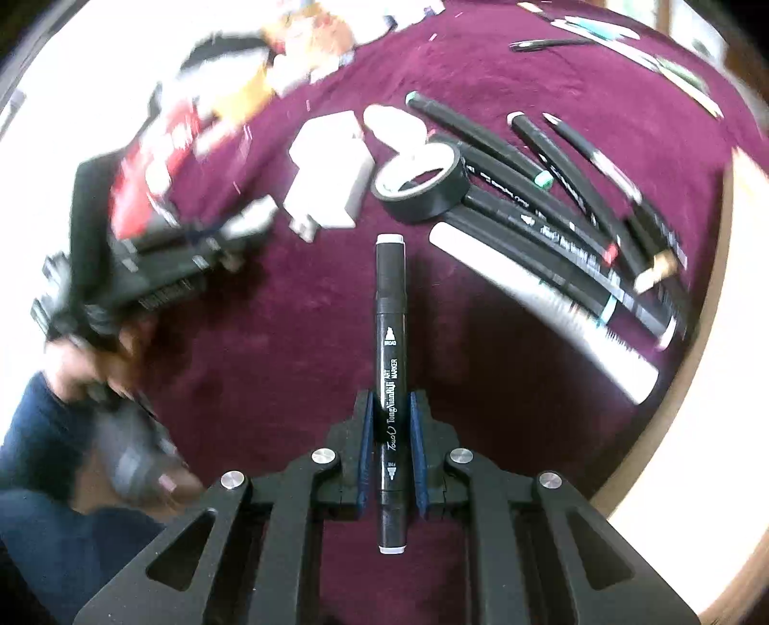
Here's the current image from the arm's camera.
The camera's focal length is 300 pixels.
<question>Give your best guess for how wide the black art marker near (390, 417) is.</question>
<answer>12 mm</answer>
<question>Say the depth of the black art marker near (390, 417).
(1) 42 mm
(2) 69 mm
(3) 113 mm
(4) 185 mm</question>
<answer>3</answer>
